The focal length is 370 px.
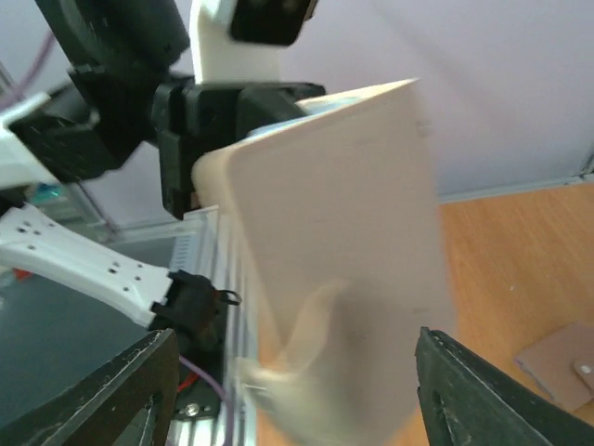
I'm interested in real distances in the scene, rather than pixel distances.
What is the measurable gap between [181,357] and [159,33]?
417mm

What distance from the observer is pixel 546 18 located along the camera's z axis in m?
0.540

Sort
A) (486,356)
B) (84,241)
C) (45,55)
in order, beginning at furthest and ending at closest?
1. (45,55)
2. (486,356)
3. (84,241)

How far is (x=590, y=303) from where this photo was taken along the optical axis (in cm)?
50.9

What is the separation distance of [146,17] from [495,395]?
0.751ft

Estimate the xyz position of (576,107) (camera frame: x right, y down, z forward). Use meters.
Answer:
(0.504, -0.201, 0.643)

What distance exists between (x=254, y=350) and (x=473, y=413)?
502mm

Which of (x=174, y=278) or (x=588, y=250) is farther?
(x=588, y=250)

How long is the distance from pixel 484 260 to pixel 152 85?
55.8 centimetres

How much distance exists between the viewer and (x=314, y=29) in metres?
0.534

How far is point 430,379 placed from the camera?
0.303 ft

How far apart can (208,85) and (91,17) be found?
8.9cm

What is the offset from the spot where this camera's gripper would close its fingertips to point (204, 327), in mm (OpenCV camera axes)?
(-113, 101, 362)

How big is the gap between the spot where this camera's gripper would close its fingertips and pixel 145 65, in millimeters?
189

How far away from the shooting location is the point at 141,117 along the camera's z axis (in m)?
0.244

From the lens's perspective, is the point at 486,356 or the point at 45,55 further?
the point at 45,55

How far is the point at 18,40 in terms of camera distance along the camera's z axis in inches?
20.80

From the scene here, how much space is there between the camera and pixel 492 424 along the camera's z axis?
64 mm

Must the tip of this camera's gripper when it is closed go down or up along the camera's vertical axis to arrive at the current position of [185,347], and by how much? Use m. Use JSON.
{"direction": "down", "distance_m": 0.128}

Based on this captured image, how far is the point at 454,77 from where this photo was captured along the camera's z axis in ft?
1.954

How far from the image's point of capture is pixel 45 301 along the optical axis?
67.1cm

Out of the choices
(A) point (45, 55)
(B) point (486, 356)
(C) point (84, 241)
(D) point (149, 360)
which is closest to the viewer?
(D) point (149, 360)

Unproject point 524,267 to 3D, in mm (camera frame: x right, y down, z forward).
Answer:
(361, 73, 567)

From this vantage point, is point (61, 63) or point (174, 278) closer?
point (174, 278)

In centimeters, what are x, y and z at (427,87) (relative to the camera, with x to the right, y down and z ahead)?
(22.1, -22.0, 60.4)

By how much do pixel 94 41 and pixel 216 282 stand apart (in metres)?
0.491

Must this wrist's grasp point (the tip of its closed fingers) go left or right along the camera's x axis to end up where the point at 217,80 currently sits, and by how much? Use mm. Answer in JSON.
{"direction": "left", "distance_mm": 37}
